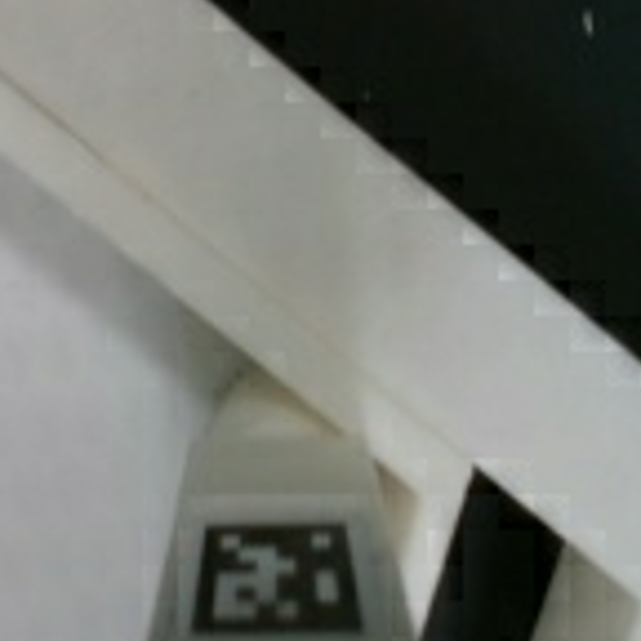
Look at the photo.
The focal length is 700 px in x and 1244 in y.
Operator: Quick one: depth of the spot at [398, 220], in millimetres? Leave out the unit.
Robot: 117
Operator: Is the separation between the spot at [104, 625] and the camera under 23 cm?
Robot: yes
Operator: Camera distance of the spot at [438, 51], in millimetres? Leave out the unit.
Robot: 142
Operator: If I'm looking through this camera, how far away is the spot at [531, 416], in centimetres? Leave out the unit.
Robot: 12.1
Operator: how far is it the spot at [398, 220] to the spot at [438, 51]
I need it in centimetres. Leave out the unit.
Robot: 3.5
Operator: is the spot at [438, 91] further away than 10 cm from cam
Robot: yes
